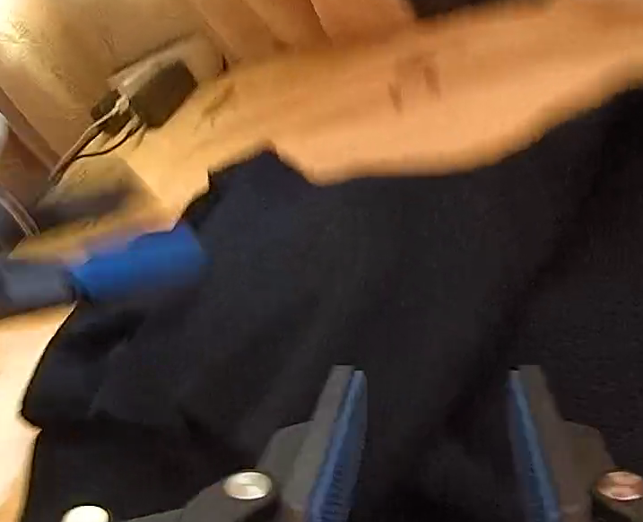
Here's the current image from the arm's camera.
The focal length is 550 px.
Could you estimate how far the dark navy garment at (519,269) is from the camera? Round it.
around 17 cm
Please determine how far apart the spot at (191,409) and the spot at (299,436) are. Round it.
around 11 cm
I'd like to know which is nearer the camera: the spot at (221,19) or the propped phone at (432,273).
This photo doesn't show any propped phone.
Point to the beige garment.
There isn't a beige garment in this view.
